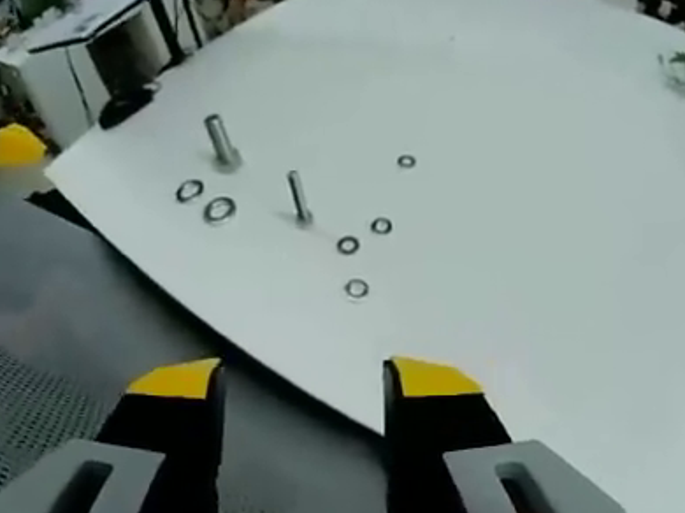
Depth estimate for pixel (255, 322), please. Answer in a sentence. From the viewpoint of this photo, pixel (255, 322) is 29.5 cm away.
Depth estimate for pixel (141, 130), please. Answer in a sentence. From the viewpoint of this photo, pixel (141, 130) is 49.6 cm away.
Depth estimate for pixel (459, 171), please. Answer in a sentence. From the viewpoint of this photo, pixel (459, 171) is 36.9 cm away.
